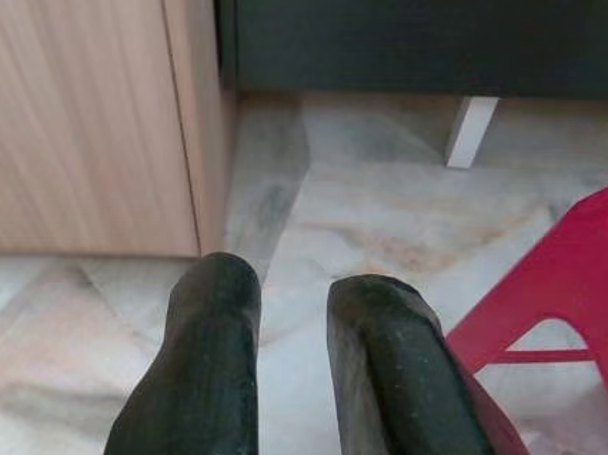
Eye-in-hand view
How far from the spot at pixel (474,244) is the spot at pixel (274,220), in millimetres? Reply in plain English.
The segment joining the spot at pixel (274,220) and the spot at pixel (474,244) has a length of 293 millimetres.

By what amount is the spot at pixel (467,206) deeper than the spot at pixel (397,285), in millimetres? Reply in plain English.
Along the optical axis, the spot at pixel (467,206) lies beyond the spot at pixel (397,285) by 826 millimetres.

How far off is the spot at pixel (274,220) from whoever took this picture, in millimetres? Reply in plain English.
From where the picture was taken, the spot at pixel (274,220) is about 873 millimetres away.

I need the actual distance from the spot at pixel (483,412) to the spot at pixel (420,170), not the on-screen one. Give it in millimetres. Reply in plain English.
The straight-line distance between the spot at pixel (483,412) and the spot at pixel (420,170) is 912 millimetres.

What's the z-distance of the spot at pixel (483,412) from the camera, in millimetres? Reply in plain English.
From the viewpoint of this photo, the spot at pixel (483,412) is 63 millimetres away.

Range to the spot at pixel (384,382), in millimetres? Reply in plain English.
The camera is separated from the spot at pixel (384,382) by 67 millimetres.

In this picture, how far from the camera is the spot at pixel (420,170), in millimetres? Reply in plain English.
The spot at pixel (420,170) is at a depth of 954 millimetres.

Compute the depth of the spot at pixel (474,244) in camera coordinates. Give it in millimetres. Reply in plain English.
The spot at pixel (474,244) lies at roughly 870 millimetres from the camera.

